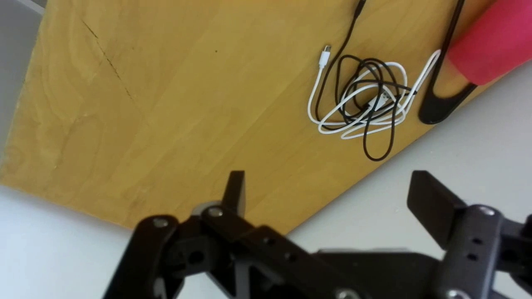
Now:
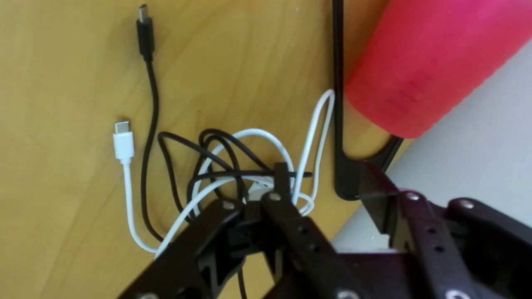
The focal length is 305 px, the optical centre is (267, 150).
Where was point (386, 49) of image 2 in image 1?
[481, 32]
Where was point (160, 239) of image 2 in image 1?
[318, 118]
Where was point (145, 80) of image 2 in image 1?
[347, 26]
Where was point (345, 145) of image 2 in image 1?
[434, 87]
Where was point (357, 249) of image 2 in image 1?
[418, 159]
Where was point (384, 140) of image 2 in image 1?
[459, 89]
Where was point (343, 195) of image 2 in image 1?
[422, 119]
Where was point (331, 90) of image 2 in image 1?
[439, 50]
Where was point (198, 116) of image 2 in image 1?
[363, 51]
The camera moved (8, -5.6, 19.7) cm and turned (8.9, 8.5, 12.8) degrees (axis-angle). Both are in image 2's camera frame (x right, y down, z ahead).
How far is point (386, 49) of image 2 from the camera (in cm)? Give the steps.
Match in image 1: (481, 32)
Lens distortion: small
Corrected for the turn = (481, 32) rotated by (-8.9, -8.5, -12.8) degrees = (389, 57)
Parallax in y = 57 − 49 = 8 px, too small to triangulate
Depth ≈ 17.6 cm
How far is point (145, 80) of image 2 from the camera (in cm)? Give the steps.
Match in image 1: (347, 26)
Lens distortion: small
Corrected for the turn = (347, 26) rotated by (-8.9, -8.5, -12.8) degrees = (276, 71)
Parallax in x = 276 − 145 = 131 px
Pixels from centre = 276 − 267 = 9 px
Depth = (focal length × move right − pixels from centre × move ahead) / parallax = (305 × 8 − 9 × 19.7) / 131 = (2440 − 177.3) / 131 = 2262.7 / 131 = 17.3 cm
